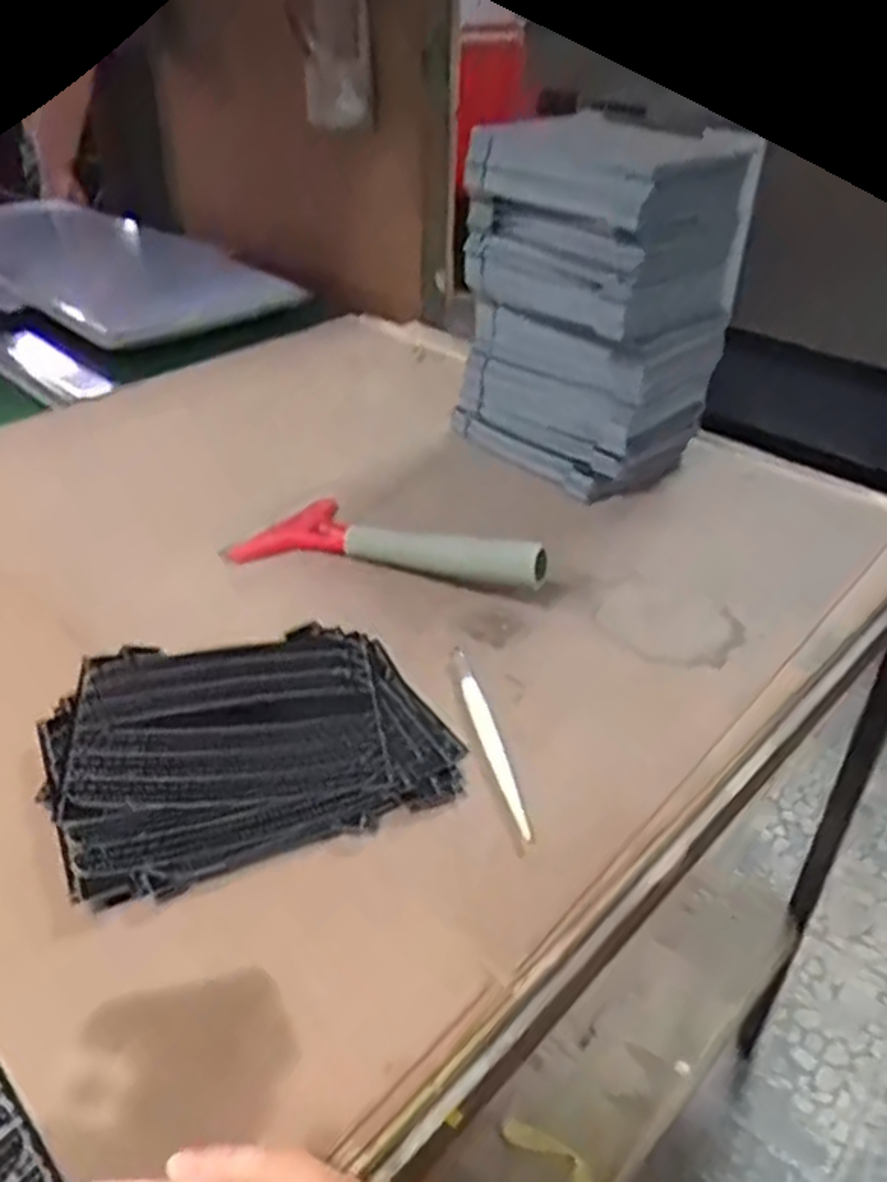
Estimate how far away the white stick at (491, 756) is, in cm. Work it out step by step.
Edges: (454, 651), (531, 844)
True size ≈ 11.2 cm
Size in the image = sqrt((531 - 454)^2 + (844 - 651)^2) = 208 px
Focal length ≈ 900 px
Depth = focal length * true size / size in the image = 900 * 11.2 / 208 = 48.5 cm
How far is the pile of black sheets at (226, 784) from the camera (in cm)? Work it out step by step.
Edges: (65, 874), (463, 743)
True size ≈ 22.1 cm
Size in the image = sqrt((463 - 65)^2 + (874 - 743)^2) = 419 px
Depth = focal length * true size / size in the image = 900 * 22.1 / 419 = 47.5 cm
